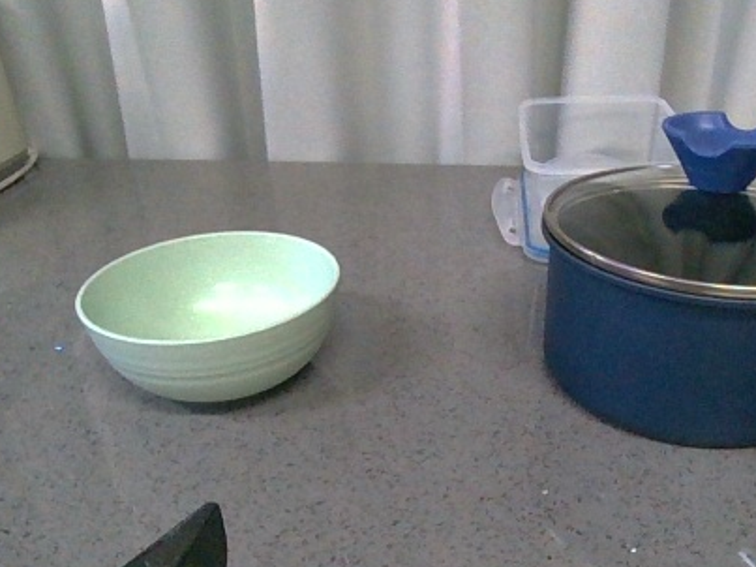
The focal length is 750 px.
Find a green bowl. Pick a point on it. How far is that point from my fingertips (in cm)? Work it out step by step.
Where the fingertips would meet: at (515, 524), depth ~ 10.0 cm
Green bowl: at (199, 318), depth ~ 44.6 cm
Ahead = object depth - fingertip depth = 44.6 - 10.0 = 34.6 cm
Right of the fingertips ~ -16.2 cm
Down from the fingertips ~ -4.5 cm
Total distance = sqrt(ahead**2 + right**2 + down**2) = sqrt(34.6**2 + (-16.2)**2 + (-4.5)**2) = 38.5 cm
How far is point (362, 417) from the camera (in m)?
0.387
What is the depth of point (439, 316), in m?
0.483
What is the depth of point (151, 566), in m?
0.084
